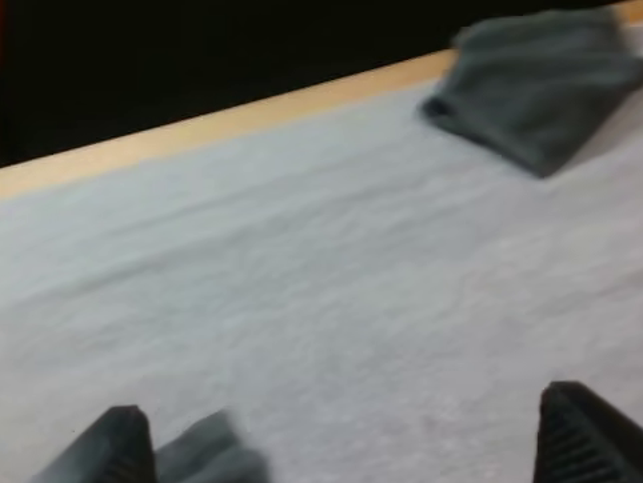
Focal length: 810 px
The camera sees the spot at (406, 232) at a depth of 417 millimeters.
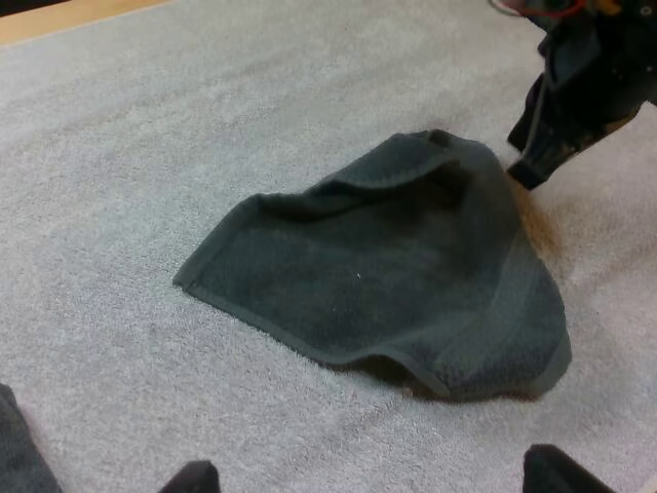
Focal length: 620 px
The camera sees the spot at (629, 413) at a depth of 409 millimeters.
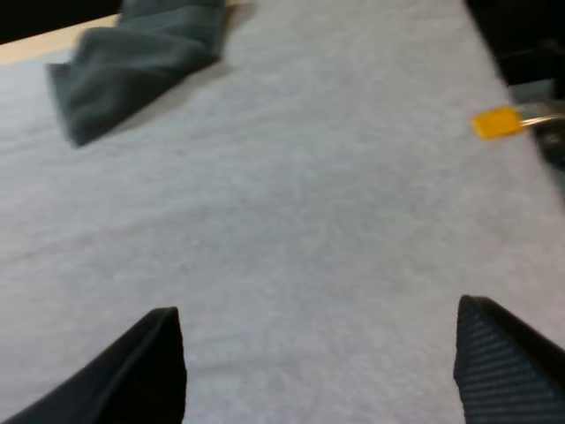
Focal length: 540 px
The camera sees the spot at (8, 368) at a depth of 345 millimeters.
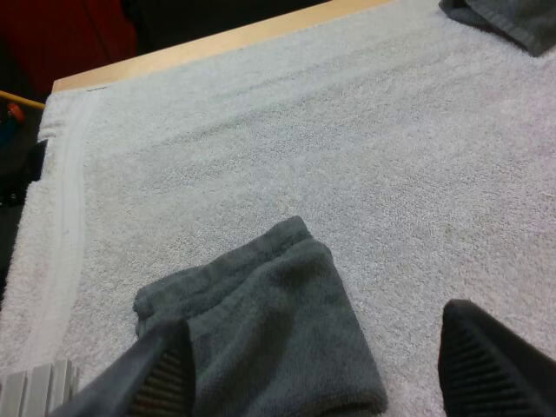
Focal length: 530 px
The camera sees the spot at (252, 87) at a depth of 483 millimeters.
